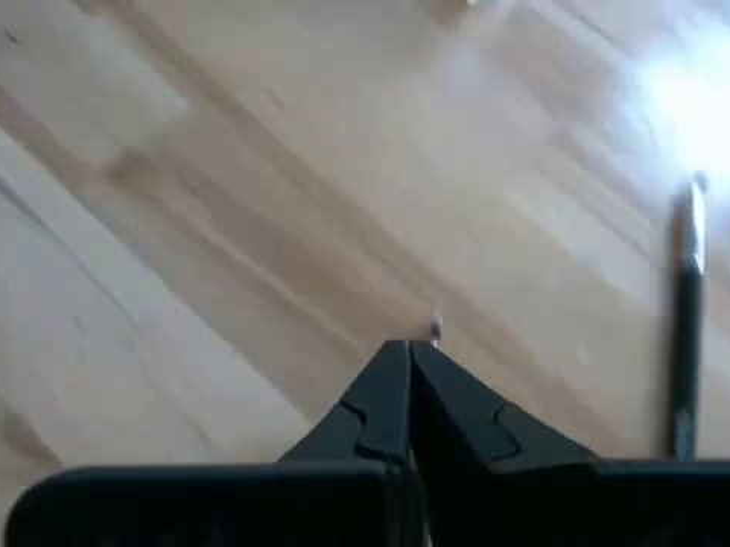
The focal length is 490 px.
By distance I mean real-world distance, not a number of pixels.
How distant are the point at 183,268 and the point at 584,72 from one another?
161 millimetres

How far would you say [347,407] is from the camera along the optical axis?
72 mm

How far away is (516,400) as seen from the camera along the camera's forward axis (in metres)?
0.13

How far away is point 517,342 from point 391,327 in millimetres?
36

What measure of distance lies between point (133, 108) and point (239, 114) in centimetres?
3.2

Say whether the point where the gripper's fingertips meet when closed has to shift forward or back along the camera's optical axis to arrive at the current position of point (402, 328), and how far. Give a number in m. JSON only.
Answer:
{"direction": "forward", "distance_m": 0.028}

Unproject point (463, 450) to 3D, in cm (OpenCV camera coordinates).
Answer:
(1.3, 2.4, 6.7)

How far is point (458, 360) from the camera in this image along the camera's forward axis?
13.5 centimetres

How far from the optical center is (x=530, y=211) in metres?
0.16

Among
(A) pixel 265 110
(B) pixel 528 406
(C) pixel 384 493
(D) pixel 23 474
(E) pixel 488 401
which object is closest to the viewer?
(C) pixel 384 493

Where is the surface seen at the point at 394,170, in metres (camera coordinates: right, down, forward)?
(0.009, -0.032, 0.156)

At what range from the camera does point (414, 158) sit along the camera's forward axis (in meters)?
0.16

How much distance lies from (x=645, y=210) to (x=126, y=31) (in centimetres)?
18.3

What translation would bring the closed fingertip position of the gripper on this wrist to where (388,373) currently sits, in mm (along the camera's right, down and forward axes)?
(-7, -2, -23)

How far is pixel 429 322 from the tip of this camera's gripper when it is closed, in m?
0.03

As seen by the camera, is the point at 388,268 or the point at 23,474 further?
the point at 388,268

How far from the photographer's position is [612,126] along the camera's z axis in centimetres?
17.7

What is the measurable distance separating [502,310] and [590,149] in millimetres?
72

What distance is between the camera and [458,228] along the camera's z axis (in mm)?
152

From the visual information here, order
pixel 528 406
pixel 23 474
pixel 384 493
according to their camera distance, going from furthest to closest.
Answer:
pixel 528 406, pixel 23 474, pixel 384 493

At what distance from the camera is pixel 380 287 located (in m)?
0.14

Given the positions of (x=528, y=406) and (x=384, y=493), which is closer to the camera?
(x=384, y=493)

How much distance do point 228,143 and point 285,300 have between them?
0.05 m

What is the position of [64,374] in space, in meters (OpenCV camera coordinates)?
(-0.073, 0.025, 0.120)

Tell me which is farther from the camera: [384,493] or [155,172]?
[155,172]

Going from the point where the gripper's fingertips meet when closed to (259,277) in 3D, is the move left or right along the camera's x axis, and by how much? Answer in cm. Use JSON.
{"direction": "left", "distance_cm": 4.0}

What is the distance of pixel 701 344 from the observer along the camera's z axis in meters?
0.15
